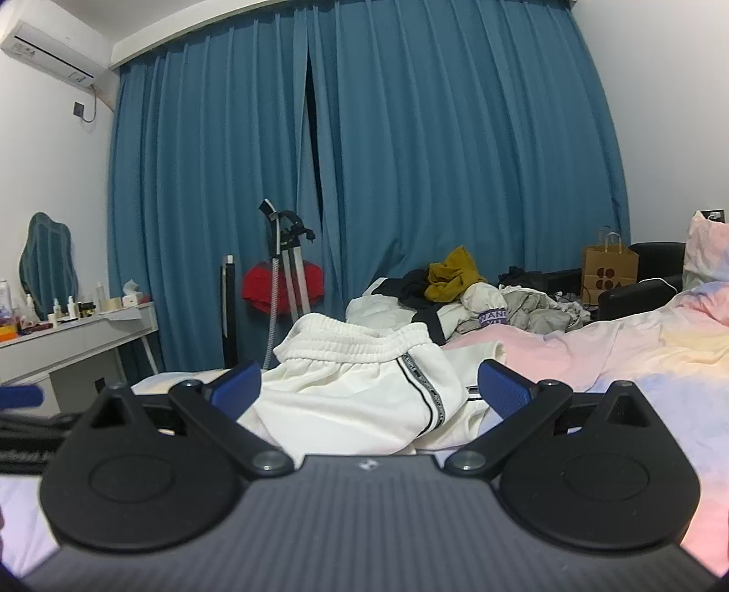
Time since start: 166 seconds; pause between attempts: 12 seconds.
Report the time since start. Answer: 166 seconds
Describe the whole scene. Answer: Two dark gripper jaws with blue parts reach over a bed with a pastel sheet, where a white garment with a dark side stripe lies. A pile of clothes and a brown paper bag sit farther back, in front of tall blue-green curtains. On the left are a white table with small bottles, a mirror and a wall-mounted air conditioner.
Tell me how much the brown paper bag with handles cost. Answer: I can't tell what the bag cost from a photo.
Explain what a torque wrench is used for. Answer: A torque wrench is used to tighten a bolt or nut to a specific torque.
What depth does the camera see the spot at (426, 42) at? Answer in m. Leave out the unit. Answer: 1.44
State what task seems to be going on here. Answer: A gripper seems to be handling a piece of clothing on a bed, perhaps to fold or tidy it.
